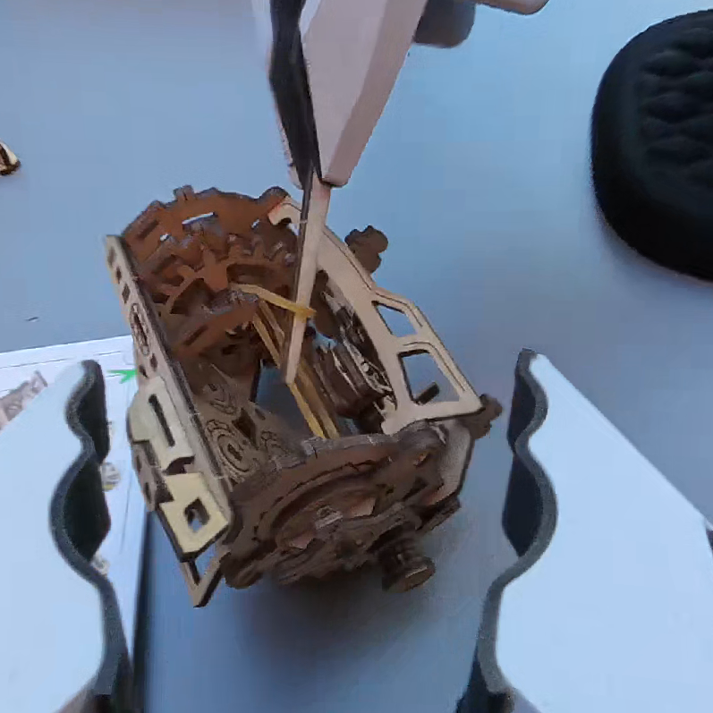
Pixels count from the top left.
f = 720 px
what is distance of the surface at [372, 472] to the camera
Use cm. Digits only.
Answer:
13.9
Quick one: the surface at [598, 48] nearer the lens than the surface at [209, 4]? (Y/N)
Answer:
Y
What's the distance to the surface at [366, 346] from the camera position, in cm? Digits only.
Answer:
15.1
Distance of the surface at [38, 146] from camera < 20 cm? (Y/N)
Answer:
N
